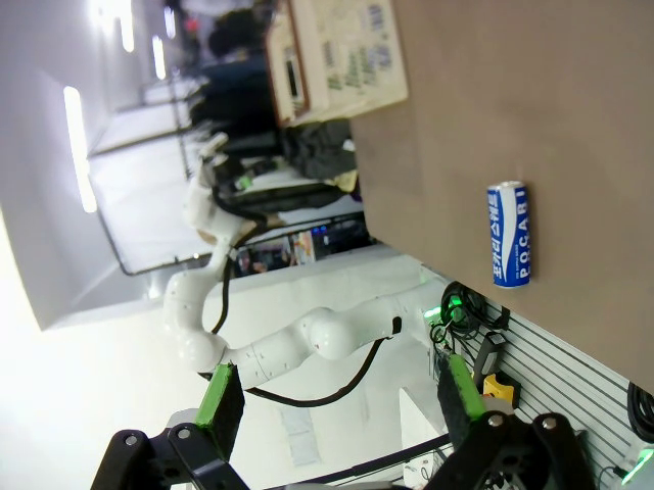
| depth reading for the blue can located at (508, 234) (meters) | 0.43 |
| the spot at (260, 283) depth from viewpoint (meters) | 1.78 |
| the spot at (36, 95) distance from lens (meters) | 1.51 |
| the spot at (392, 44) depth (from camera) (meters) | 0.62 |
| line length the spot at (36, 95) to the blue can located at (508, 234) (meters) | 2.31 |
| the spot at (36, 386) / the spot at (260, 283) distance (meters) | 1.38 |
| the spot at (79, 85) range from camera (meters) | 1.59 |
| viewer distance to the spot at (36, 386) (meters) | 1.44 |
